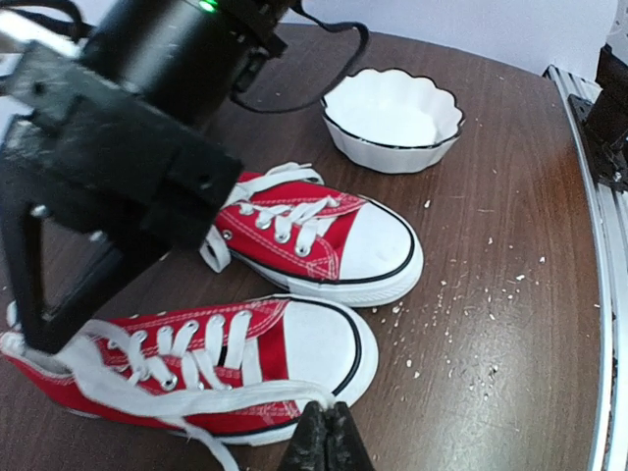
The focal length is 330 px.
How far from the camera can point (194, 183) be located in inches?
2.90

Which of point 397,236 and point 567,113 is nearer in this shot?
point 397,236

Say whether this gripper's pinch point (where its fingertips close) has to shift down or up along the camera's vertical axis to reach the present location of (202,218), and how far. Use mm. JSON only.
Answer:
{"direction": "up", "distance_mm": 60}

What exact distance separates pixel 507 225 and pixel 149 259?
279 millimetres

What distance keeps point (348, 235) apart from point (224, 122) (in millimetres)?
238

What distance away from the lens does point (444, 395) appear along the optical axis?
0.642ft

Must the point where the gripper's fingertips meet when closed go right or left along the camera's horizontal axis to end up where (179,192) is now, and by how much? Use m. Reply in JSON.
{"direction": "left", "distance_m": 0.036}

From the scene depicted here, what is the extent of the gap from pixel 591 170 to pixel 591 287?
0.17 meters

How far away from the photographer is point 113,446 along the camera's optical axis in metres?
0.18

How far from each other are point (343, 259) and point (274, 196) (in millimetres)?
75

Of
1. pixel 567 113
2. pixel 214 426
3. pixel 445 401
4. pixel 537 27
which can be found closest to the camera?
pixel 214 426

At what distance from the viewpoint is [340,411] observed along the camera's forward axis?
83mm

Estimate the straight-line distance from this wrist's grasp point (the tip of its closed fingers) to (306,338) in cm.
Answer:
8.5

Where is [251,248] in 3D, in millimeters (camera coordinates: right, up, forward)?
(-47, -2, 216)

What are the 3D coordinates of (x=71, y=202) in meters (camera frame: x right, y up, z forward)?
(-0.072, 0.012, 0.075)

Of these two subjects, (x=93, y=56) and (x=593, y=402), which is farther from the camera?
(x=593, y=402)

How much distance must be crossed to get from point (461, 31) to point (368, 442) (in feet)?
2.05

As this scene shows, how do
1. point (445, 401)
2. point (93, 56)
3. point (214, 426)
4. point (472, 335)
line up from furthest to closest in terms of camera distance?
point (472, 335) → point (445, 401) → point (214, 426) → point (93, 56)

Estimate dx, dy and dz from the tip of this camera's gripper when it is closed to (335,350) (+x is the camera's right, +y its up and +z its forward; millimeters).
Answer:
(6, -4, 79)

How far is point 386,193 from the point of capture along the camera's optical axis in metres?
0.29

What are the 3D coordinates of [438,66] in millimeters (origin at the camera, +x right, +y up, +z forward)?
(170, 263, 418)

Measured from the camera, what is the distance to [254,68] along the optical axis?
0.355 ft

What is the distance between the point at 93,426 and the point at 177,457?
76mm

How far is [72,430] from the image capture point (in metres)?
0.18

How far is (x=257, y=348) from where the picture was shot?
0.17m

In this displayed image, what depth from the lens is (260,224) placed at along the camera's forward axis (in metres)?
0.21

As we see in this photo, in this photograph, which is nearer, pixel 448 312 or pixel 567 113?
pixel 448 312
